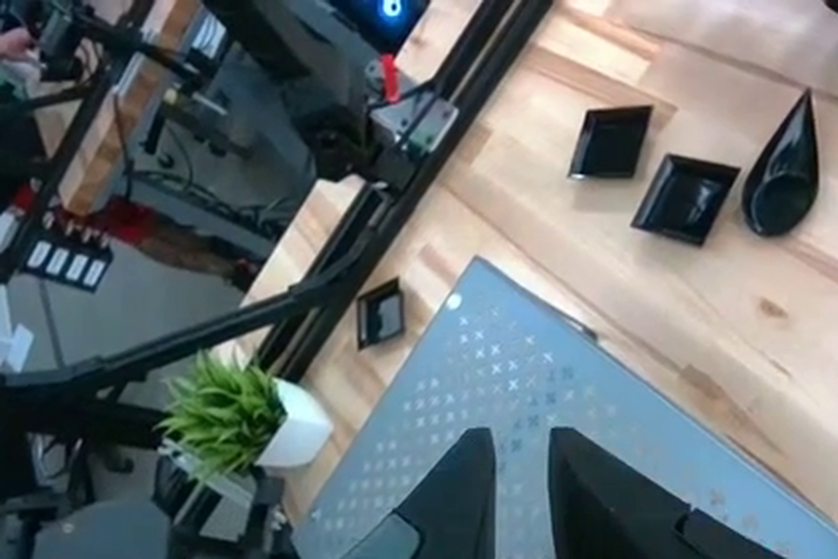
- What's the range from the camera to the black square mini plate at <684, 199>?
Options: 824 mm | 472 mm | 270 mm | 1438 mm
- 472 mm
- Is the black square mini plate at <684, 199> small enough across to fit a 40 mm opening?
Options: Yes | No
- No
